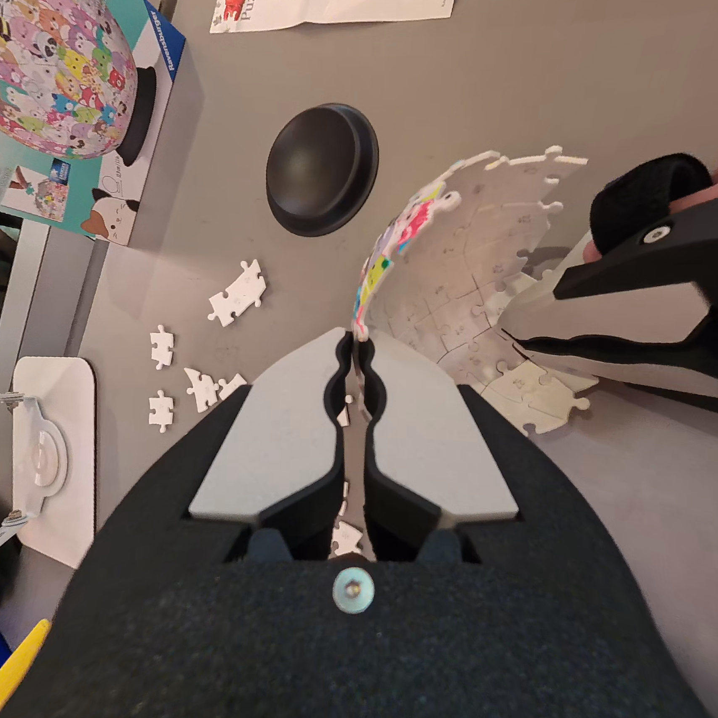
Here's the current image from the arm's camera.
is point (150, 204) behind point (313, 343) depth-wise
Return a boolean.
True
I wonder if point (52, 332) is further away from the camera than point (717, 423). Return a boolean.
True
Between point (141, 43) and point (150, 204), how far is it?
~120 mm
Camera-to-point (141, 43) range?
~269 mm
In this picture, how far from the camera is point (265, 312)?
~261 mm
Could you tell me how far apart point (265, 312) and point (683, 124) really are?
~258 mm
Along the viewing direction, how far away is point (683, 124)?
~157 mm
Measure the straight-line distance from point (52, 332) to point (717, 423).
~570 mm
